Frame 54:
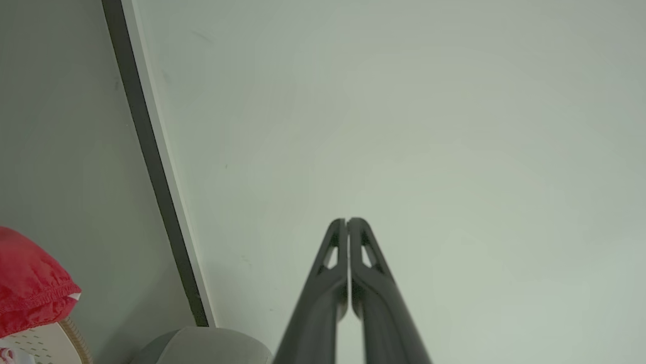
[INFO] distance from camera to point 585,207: 70.2 centimetres
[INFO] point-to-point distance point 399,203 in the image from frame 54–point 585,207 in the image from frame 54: 46.0 centimetres
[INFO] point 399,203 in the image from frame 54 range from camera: 75.4 centimetres
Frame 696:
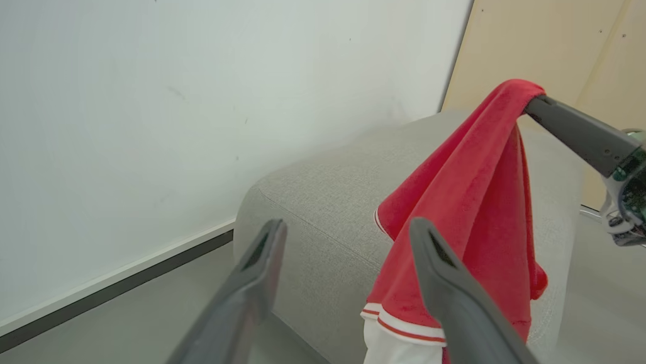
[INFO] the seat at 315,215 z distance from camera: 50.3 centimetres
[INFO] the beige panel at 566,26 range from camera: 108.2 centimetres
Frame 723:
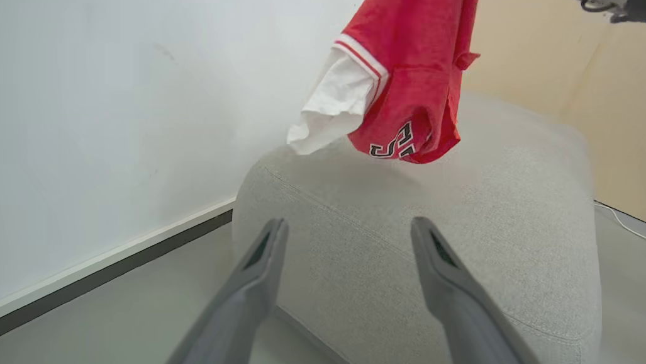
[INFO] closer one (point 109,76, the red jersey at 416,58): the red jersey at 416,58
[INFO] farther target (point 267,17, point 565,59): point 565,59
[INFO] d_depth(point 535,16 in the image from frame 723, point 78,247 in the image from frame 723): 57.6 centimetres
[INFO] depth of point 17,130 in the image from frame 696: 47.7 centimetres
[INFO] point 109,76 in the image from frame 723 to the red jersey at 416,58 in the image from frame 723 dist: 46.6 centimetres
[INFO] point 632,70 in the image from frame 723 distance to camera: 100.6 centimetres
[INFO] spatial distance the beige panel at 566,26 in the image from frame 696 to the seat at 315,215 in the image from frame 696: 124.9 centimetres
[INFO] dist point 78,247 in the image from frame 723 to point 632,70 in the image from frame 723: 168.7 centimetres
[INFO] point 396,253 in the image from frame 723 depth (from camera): 37.9 centimetres
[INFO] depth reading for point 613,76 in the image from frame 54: 59.0 centimetres
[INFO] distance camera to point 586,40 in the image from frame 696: 105.5 centimetres
